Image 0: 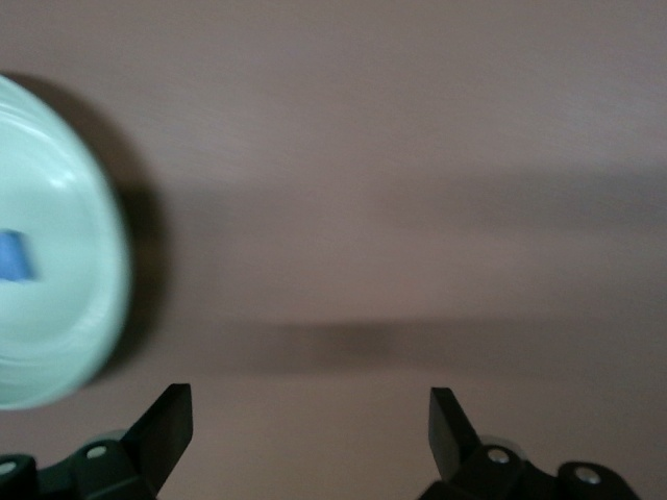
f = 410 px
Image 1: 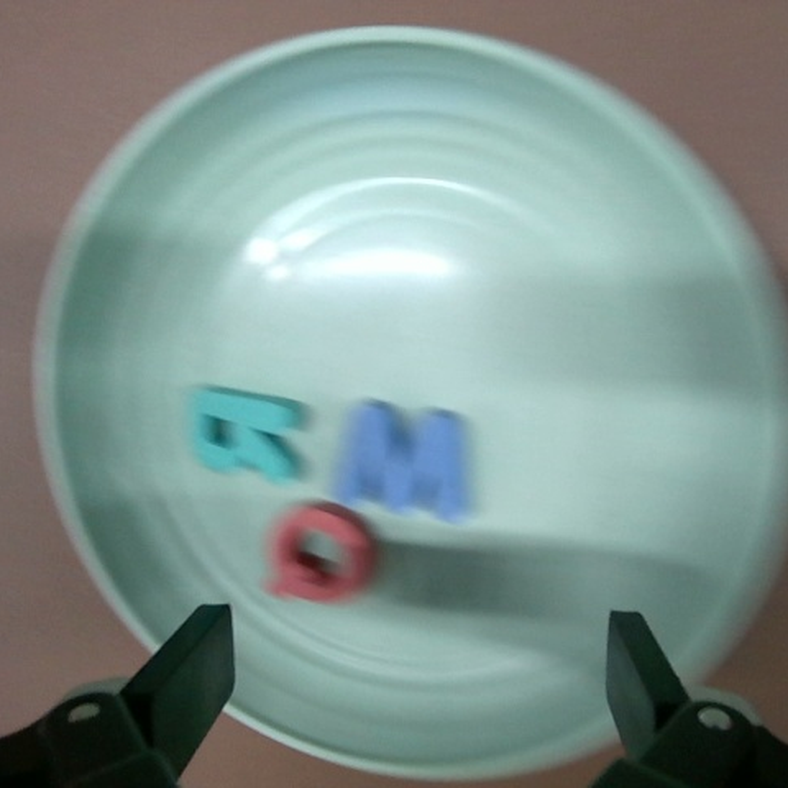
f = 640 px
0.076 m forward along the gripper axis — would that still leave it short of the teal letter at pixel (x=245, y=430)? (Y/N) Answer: N.
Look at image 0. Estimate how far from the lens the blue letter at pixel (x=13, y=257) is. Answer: 0.240 m.
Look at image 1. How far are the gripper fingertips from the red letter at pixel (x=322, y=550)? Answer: 0.050 m.
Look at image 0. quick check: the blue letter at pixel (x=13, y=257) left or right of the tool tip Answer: Left.
